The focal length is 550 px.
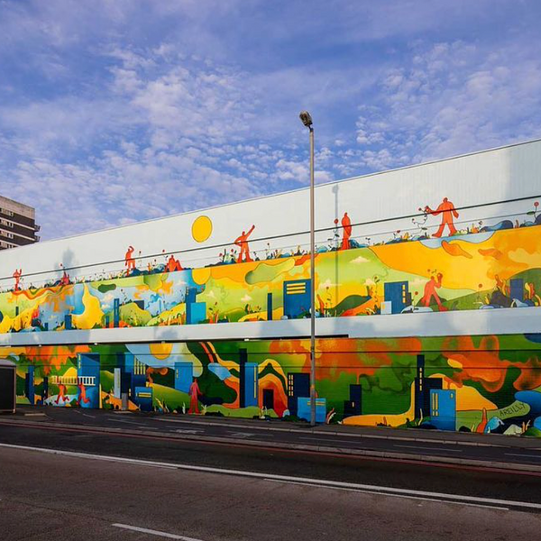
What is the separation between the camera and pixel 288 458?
14.9m

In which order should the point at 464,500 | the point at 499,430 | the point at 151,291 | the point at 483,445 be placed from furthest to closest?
the point at 151,291 → the point at 499,430 → the point at 483,445 → the point at 464,500

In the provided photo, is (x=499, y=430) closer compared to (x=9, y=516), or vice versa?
(x=9, y=516)

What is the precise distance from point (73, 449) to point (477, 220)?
18.8 metres

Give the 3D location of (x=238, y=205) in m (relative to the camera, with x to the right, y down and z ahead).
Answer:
(-1.87, -3.83, 32.47)

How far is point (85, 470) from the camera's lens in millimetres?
12805

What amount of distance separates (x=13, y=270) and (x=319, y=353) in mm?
29167

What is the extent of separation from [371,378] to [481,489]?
1522cm

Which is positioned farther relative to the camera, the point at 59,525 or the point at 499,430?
the point at 499,430

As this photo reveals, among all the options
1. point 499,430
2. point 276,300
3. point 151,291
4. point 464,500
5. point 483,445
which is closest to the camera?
point 464,500

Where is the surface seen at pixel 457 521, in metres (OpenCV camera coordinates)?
(2.84, 3.82, 8.43)

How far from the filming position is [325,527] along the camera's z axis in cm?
814

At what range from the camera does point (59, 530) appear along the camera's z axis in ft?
26.2

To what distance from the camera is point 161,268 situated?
117 ft

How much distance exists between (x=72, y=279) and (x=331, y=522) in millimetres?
35786

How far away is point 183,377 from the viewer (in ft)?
107

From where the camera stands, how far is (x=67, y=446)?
56.3 feet

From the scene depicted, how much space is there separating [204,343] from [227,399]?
347 centimetres

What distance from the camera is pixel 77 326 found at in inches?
1565

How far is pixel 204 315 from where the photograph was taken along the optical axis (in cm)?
3316

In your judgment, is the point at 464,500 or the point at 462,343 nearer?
the point at 464,500

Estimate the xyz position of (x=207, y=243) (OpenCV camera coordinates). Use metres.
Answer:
(-3.79, -1.61, 33.53)

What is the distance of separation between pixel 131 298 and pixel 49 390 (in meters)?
10.2
